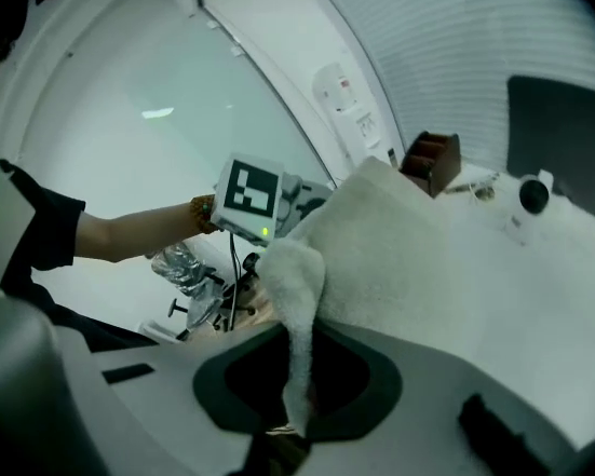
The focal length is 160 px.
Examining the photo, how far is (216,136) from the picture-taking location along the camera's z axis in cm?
114.8

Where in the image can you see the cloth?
(407, 255)

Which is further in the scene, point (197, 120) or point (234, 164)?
point (197, 120)

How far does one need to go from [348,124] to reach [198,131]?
53.17 inches

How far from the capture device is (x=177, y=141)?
1.055 metres

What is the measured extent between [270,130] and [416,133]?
120.1cm

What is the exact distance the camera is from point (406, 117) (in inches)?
16.13

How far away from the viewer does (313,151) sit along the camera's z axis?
1.463 metres

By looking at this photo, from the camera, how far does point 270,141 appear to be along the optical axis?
130.7cm

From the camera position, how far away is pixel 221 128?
113.3 cm

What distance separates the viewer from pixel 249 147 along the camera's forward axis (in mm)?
1274

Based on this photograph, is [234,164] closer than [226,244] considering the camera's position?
Yes

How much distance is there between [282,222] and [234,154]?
96 millimetres

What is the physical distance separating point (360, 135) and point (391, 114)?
3.669 ft

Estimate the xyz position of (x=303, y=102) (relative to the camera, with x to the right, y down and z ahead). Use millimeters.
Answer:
(56, -1278, 1272)

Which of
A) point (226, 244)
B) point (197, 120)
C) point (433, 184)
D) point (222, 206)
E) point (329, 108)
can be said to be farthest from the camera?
point (226, 244)

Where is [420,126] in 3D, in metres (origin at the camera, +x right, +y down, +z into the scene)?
(0.400, -0.366, 0.394)

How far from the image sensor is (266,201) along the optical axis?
0.167 metres
